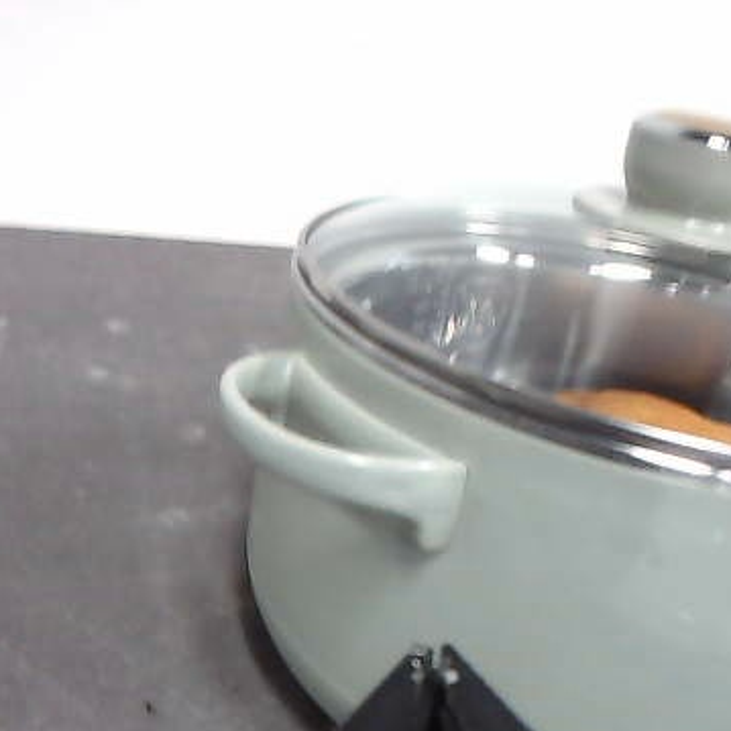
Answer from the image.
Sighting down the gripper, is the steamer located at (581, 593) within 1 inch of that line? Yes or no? no
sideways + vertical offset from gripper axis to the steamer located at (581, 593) 3.6 centimeters to the right, 2.9 centimeters down
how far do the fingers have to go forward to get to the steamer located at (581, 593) 8.4 centimeters
